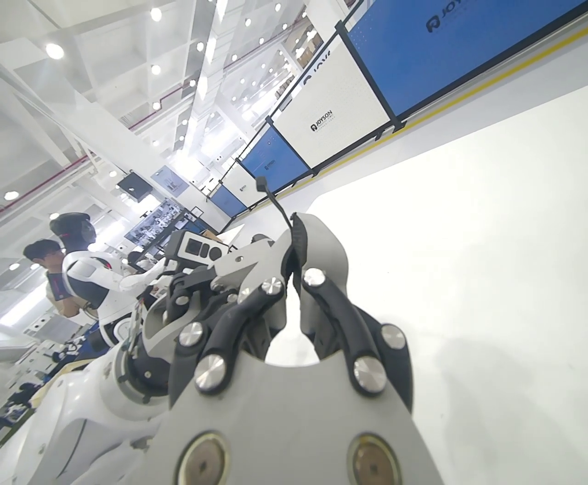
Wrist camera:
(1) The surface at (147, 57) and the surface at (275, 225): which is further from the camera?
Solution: The surface at (147, 57)
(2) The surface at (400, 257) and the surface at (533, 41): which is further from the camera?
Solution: The surface at (533, 41)
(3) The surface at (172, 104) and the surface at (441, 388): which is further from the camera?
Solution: The surface at (172, 104)
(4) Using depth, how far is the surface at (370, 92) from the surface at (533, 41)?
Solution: 1.21 m
